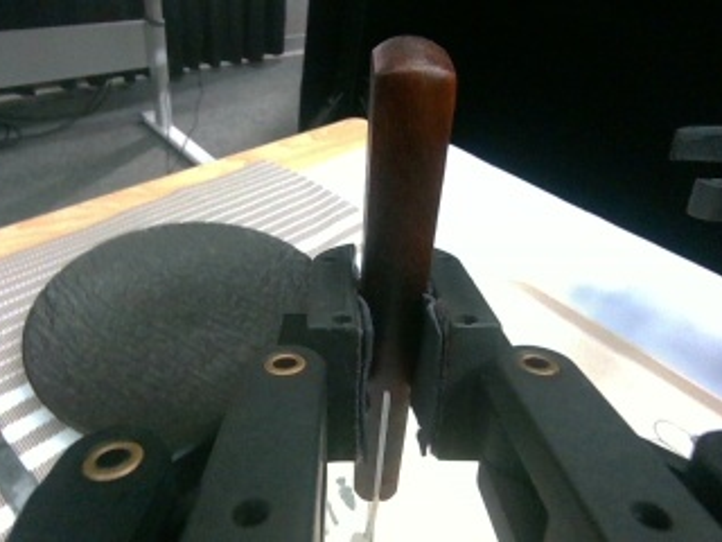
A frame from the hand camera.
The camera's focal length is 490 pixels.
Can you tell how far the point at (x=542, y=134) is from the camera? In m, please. Close to 1.081 m.
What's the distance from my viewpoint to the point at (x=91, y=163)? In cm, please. It's roughly 161.2 cm from the lens.
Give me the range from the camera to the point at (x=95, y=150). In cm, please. Estimated at 168.0 cm.
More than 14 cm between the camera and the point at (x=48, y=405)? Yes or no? yes
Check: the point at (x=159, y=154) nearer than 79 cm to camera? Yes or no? no
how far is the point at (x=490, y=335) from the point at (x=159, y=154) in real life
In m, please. About 1.863 m, straight-line.
